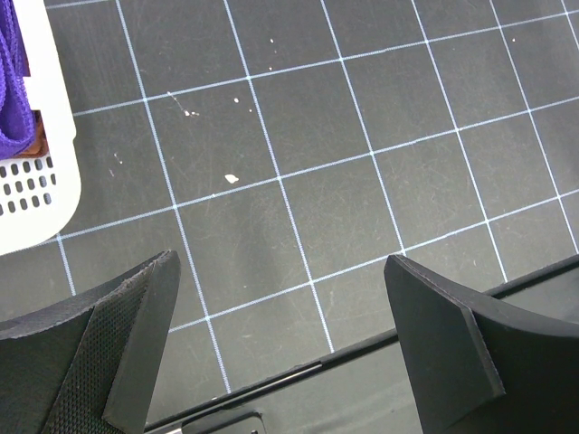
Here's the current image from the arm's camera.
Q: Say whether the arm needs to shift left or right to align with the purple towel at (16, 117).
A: Left.
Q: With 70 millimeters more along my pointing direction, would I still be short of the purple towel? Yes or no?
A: Yes.
